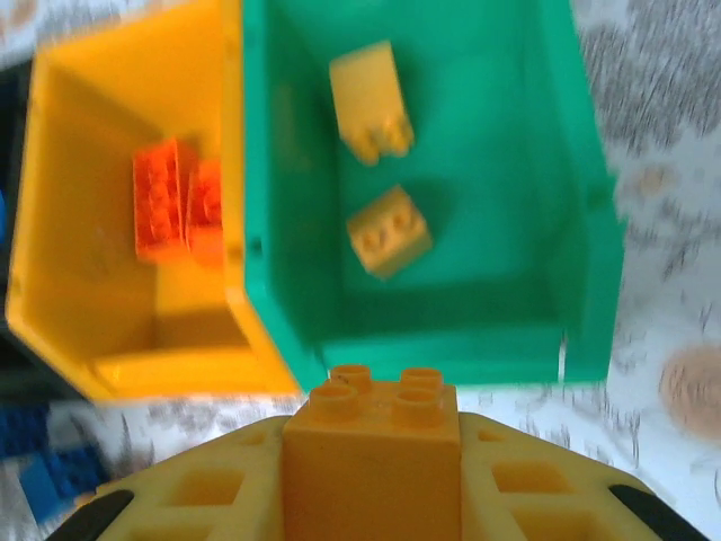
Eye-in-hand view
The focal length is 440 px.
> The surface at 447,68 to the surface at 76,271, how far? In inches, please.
about 8.4 inches
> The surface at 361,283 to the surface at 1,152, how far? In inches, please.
about 8.2 inches
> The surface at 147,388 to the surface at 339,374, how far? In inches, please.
about 6.6 inches
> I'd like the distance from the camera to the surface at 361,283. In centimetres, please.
about 22.2 centimetres
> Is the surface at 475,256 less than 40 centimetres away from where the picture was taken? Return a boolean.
true
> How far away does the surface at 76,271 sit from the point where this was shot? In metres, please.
about 0.214 metres
